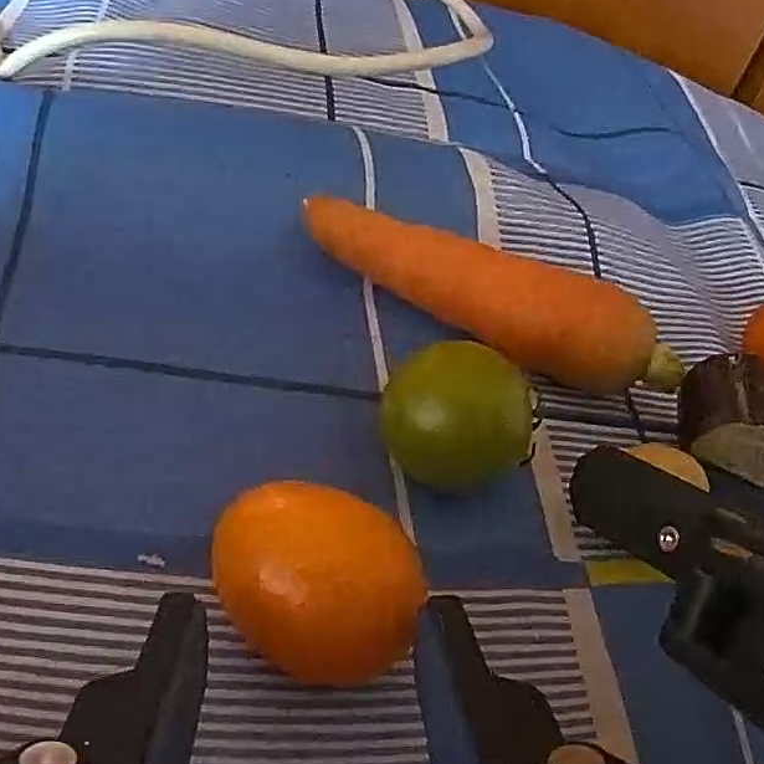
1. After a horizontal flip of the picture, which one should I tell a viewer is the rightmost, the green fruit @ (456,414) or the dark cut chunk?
The green fruit
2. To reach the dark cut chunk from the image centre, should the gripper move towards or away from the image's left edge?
Away from
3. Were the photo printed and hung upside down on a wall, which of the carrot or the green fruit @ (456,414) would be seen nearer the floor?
The carrot
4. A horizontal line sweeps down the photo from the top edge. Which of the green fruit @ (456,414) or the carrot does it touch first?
The carrot
